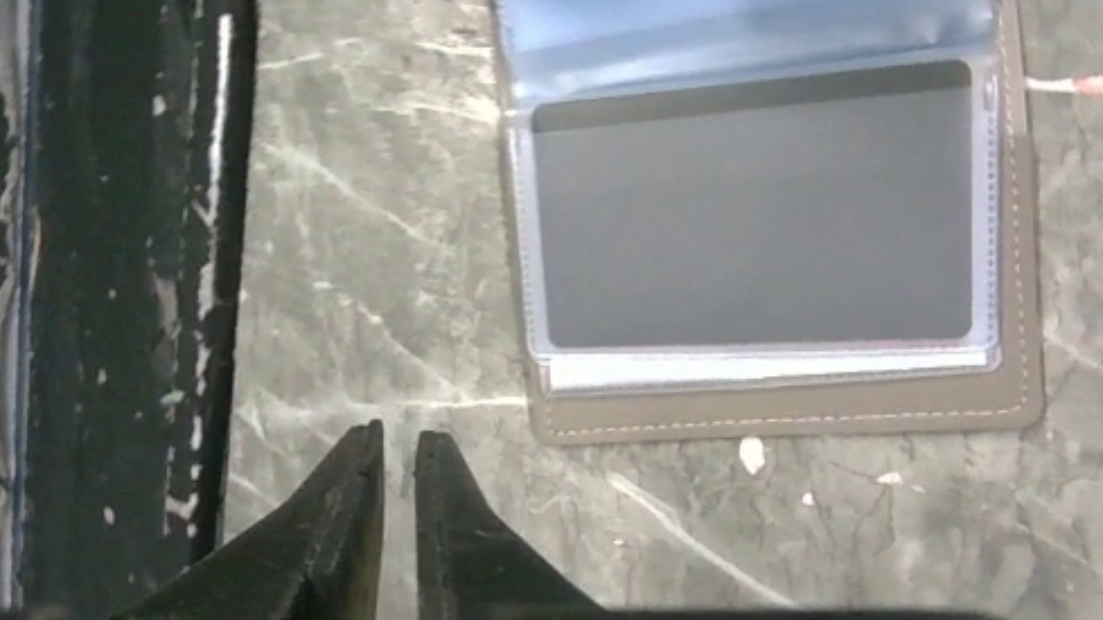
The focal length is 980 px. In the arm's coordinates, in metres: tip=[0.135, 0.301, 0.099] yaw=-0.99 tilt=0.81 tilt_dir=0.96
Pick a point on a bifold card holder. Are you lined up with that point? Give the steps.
Bifold card holder: at (770, 156)
Spot straight below the gripper: (539, 369)
Error right in the picture ≈ 0.048 m
Error up in the picture ≈ 0.048 m
Picture right, in the arm's axes = (cos(yaw), sin(yaw)) = (cos(-0.99), sin(-0.99)) = (0.549, -0.836)
Picture up, in the arm's axes = (-sin(yaw), cos(yaw)) = (0.836, 0.549)
Move = error right * picture right + error up * picture up = 0.048 * (0.549, -0.836) + 0.048 * (0.836, 0.549) = (0.066, -0.014) m
Target = tip + move = (0.135, 0.301) + (0.066, -0.014) = (0.201, 0.287) m
Distance to move = sqrt(0.066^2 + (-0.014)^2) = 0.067 m
Lined up (within 0.02 m)? 0.067 >= 0.02, so no
